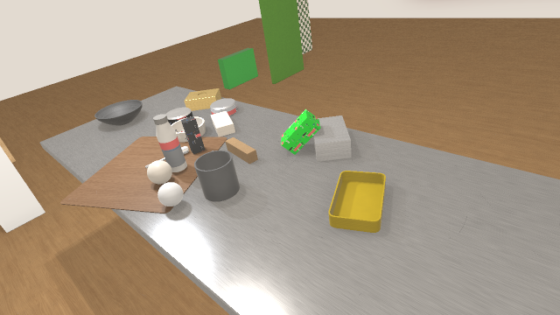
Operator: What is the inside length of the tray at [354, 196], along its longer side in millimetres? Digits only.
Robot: 133
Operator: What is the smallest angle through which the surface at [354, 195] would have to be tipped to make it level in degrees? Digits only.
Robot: 0
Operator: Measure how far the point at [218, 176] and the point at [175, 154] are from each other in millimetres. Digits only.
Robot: 184
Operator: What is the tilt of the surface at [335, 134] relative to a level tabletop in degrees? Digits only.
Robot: 0
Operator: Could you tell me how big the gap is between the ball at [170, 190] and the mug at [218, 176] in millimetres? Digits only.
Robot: 38
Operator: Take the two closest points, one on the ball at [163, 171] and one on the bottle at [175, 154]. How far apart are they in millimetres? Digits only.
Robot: 11
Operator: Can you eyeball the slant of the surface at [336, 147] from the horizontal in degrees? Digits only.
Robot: 90
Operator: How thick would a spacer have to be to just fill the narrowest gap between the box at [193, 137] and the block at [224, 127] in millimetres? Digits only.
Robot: 60
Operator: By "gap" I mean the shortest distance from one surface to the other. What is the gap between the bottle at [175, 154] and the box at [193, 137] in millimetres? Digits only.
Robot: 39
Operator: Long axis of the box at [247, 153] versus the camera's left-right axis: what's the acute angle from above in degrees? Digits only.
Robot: 51
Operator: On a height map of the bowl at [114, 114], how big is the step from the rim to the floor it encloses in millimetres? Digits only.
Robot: 41
